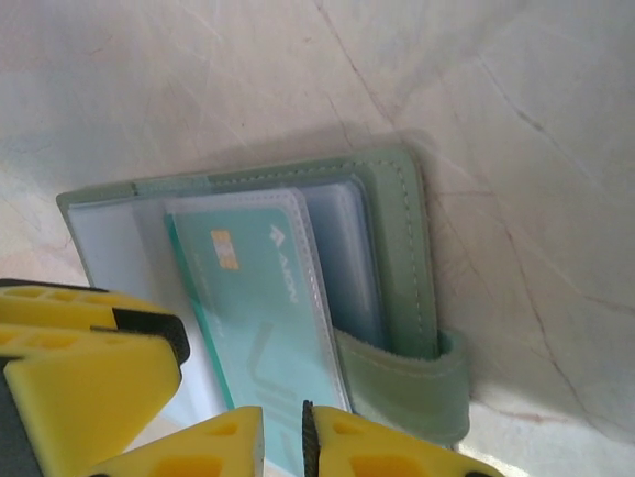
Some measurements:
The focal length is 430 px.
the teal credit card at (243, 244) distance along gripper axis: 0.029 m.
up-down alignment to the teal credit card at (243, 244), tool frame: Up by 0.030 m.
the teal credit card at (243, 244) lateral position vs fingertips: Left by 0.010 m.
